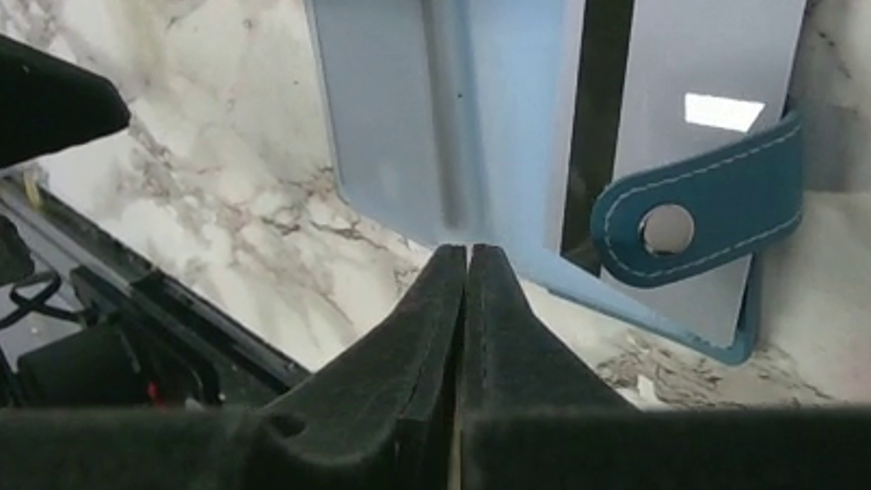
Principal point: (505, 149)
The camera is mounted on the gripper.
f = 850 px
**What are the components, in cm, of the vector that starts at the fingertips and ends at the grey credit card? Use camera axes x right, y down, z forward.**
(4.0, -4.8, 1.4)

